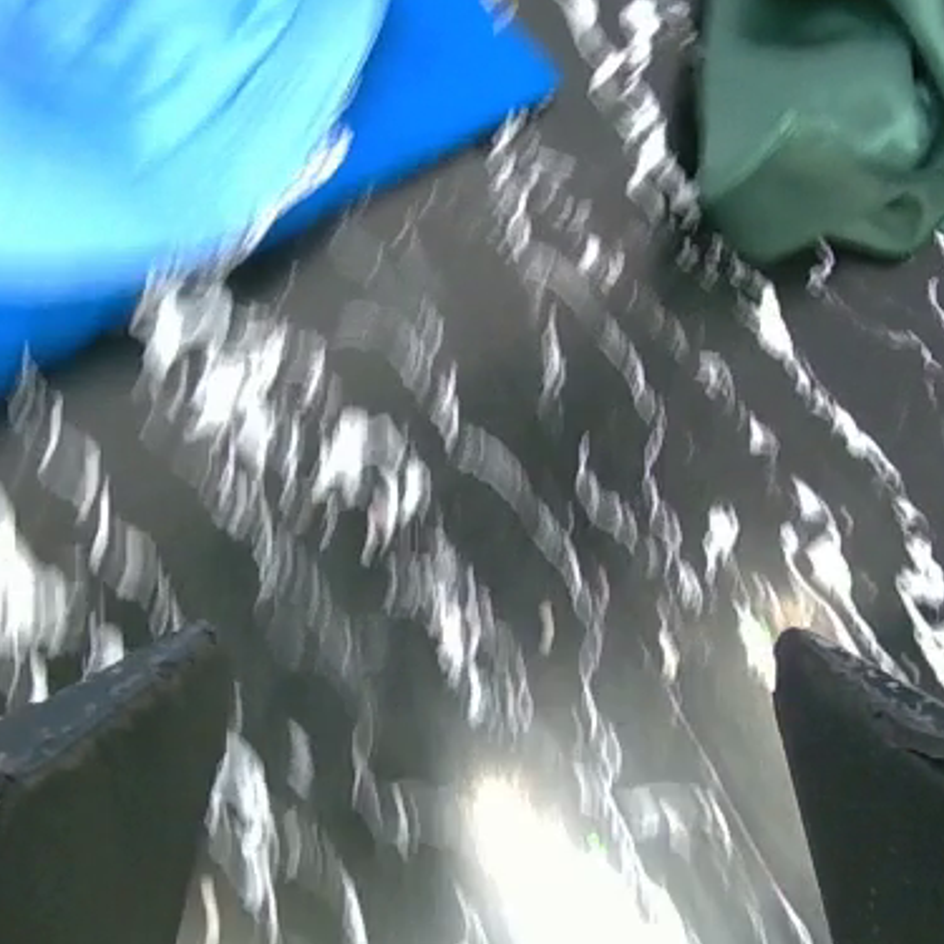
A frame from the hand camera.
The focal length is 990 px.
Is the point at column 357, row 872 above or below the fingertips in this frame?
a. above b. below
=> b. below
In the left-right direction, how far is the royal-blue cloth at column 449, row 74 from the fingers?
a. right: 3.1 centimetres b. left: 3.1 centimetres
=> b. left: 3.1 centimetres
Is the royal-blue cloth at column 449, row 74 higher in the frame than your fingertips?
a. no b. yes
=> b. yes
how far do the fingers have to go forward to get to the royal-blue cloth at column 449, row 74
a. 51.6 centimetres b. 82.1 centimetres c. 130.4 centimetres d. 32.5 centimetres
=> d. 32.5 centimetres
